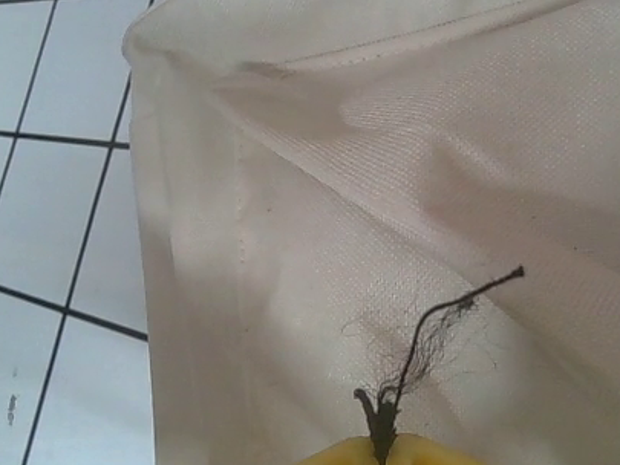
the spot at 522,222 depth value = 17.1 centimeters
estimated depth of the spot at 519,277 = 16.6 centimeters
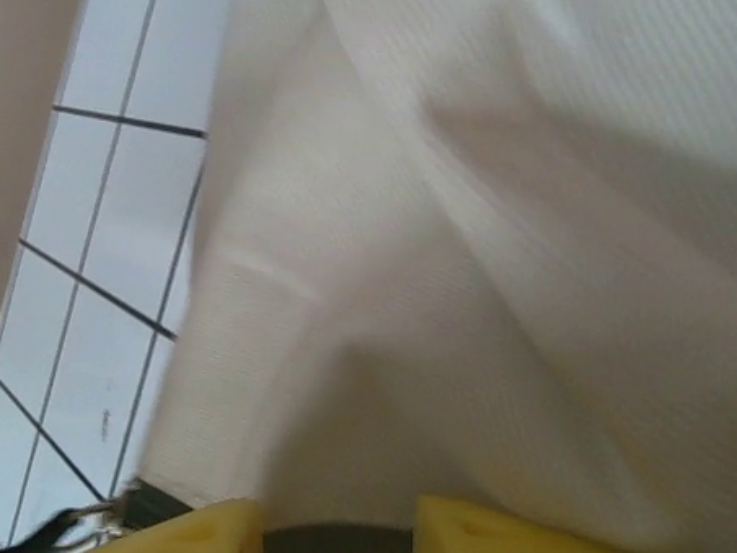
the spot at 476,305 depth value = 8.7 centimeters
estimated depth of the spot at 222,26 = 32.6 centimeters
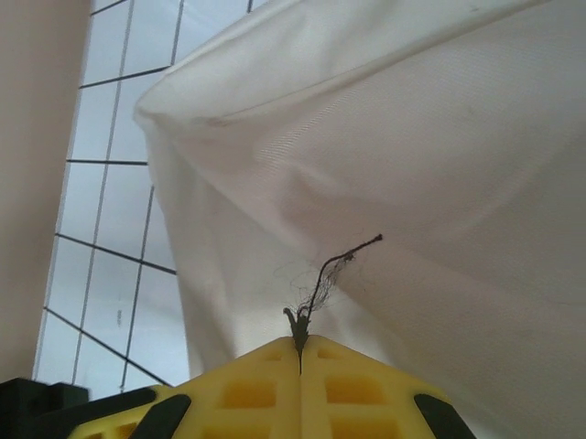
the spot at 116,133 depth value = 41.6 centimeters
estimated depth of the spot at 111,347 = 38.3 centimeters
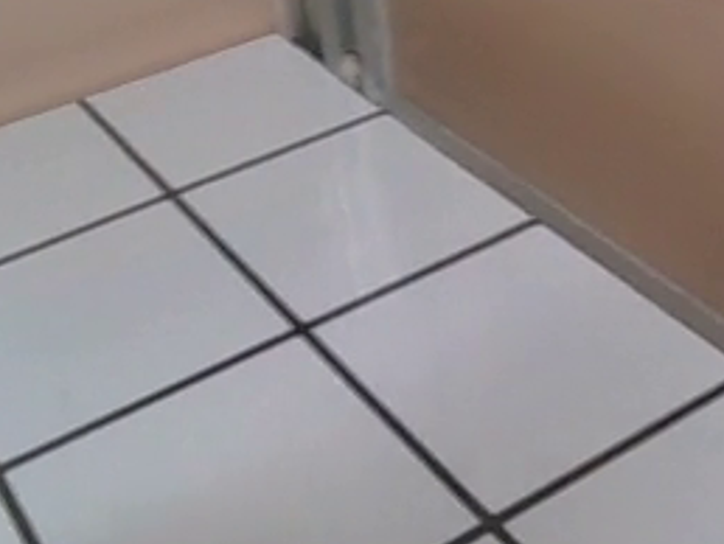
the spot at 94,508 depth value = 30.0 centimeters
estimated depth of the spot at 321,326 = 35.2 centimeters
